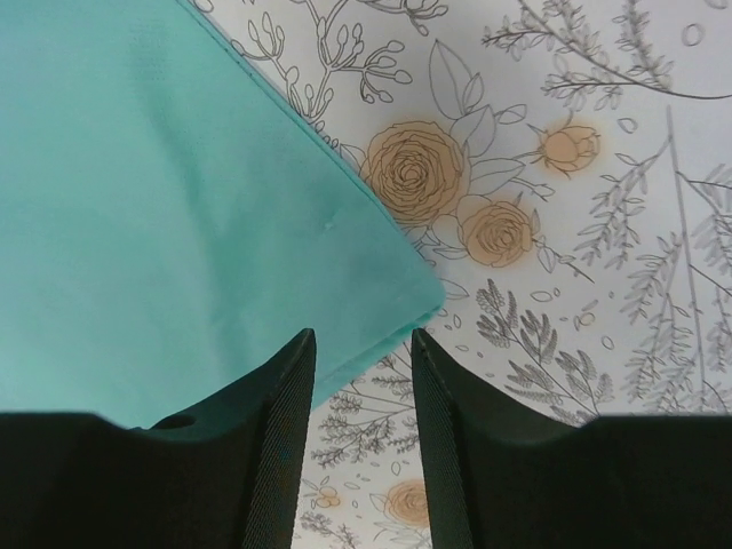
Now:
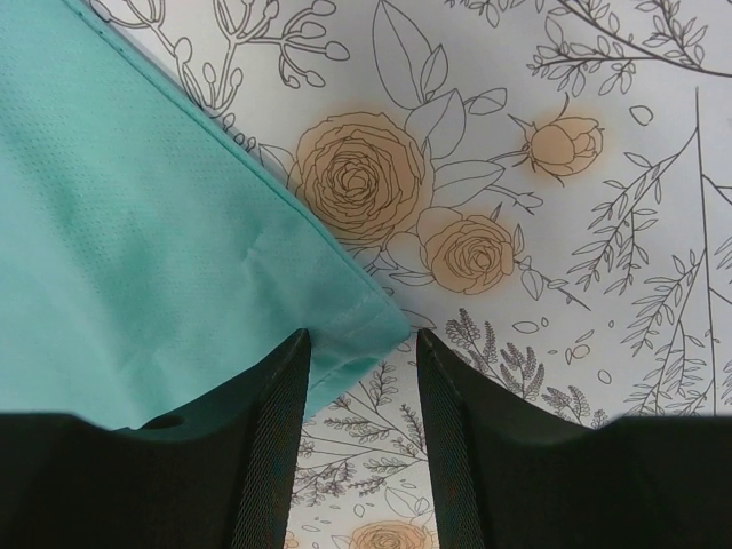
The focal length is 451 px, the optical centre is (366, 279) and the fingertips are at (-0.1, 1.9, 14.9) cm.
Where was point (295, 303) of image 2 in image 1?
[357, 271]
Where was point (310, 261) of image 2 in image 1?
[372, 236]
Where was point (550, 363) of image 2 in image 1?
[562, 329]
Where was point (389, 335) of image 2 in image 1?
[430, 301]
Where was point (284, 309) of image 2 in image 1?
[348, 275]
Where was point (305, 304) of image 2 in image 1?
[365, 272]
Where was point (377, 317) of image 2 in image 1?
[421, 285]
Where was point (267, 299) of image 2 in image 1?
[336, 266]
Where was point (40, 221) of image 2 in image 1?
[174, 198]
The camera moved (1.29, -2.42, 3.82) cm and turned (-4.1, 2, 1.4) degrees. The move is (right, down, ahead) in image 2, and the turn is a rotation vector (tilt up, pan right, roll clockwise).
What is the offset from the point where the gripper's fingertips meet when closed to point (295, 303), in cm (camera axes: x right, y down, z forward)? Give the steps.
In image 1: (357, 271)
Lens distortion: small
Without the rotation = (357, 271) rotated by (4.1, -2, -1.4) degrees = (341, 239)
Parallax in y = 239 - 303 = -64 px
Pixels from centre = 239 - 279 = -40 px
Depth = (focal length * move down - pixels from centre * move ahead) / parallax = (451 * (-2.42) - (-40) * 3.82) / (-64) = (-1091.42 - (-152.8)) / (-64) = -938.62 / (-64) = 14.7 cm
Right of the camera = (x - centre x) * depth / focal length = (295 - 366) * 14.7 / 451 = -2.3 cm
Down from the camera = (y - centre y) * depth / focal length = (303 - 279) * 14.7 / 451 = 0.8 cm
From the fingertips = (right, down, depth) - fingertips = (-2.3, 0.8, 14.7) - (-0.1, 1.9, 14.9) = (-2.2, -1.1, -0.2) cm
Would the fingertips close on that exact spot? maybe
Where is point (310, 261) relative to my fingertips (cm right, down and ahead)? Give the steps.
In image 1: (372, 236)
Lens distortion: small
Without the rotation = (372, 236) rotated by (4.1, -2, -1.4) degrees = (355, 203)
Parallax in y = 203 - 261 = -58 px
Pixels from centre = 203 - 279 = -76 px
Depth = (focal length * move down - pixels from centre * move ahead) / parallax = (451 * (-2.42) - (-76) * 3.82) / (-58) = (-1091.42 - (-290.32)) / (-58) = -801.1 / (-58) = 13.8 cm
Right of the camera = (x - centre x) * depth / focal length = (310 - 366) * 13.8 / 451 = -1.7 cm
Down from the camera = (y - centre y) * depth / focal length = (261 - 279) * 13.8 / 451 = -0.6 cm
From the fingertips = (right, down, depth) - fingertips = (-1.7, -0.6, 13.8) - (-0.1, 1.9, 14.9) = (-1.6, -2.5, -1.1) cm
Would the fingertips close on that exact spot? no
